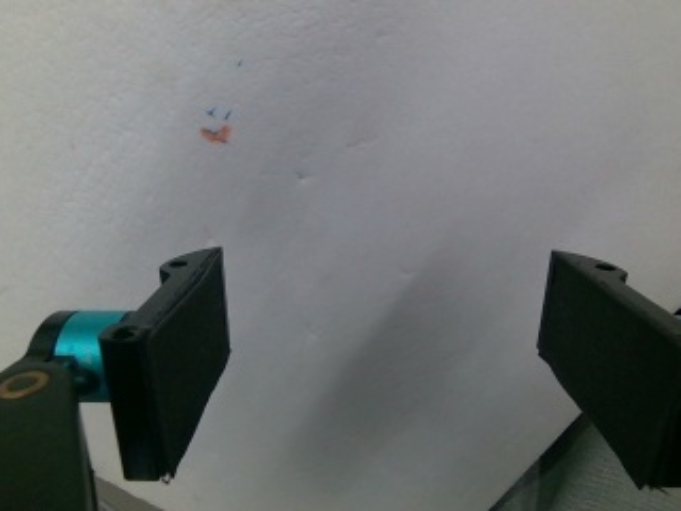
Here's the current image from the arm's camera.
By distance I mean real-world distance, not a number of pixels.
Point [273, 369] lies at a distance from point [552, 194] of about 10.5 centimetres.
The distance of point [320, 305] from point [260, 37] is about 8.5 centimetres.
The distance of point [509, 152] from point [443, 441] is about 9.7 centimetres.
In the depth comparison of point [273, 369] and point [509, 152], the closer one is point [509, 152].
Point [62, 141] is at a depth of 15.1 centimetres.
